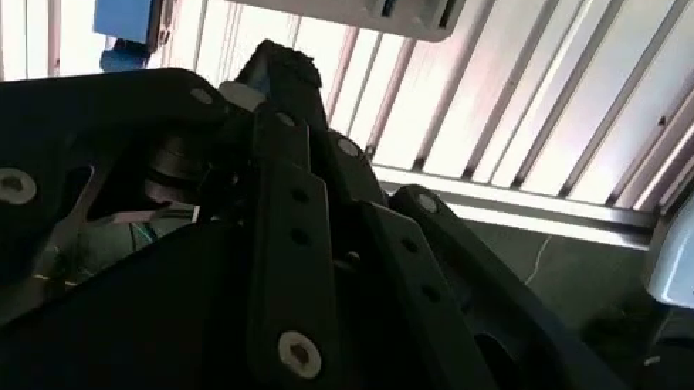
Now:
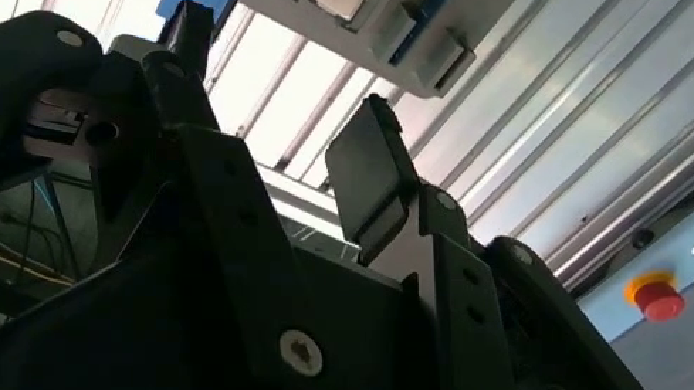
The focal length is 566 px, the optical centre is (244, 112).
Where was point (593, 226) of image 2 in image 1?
[674, 128]
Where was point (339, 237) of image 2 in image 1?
hidden
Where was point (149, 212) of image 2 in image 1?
on the gripper
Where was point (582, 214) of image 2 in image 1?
[658, 117]
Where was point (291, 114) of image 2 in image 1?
hidden
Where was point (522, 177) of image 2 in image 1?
[574, 95]
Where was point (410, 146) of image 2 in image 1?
[442, 94]
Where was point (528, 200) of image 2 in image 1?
[589, 117]
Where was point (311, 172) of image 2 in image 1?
hidden
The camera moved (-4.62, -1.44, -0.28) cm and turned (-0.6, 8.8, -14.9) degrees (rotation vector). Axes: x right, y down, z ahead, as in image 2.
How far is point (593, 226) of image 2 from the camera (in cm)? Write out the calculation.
In image 1: (674, 128)
Lens distortion: too large to triangulate
Estimated depth ≈ 45.0 cm
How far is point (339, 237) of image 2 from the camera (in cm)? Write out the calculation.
In image 1: hidden, so can't triangulate
Estimated depth ≈ 46.7 cm
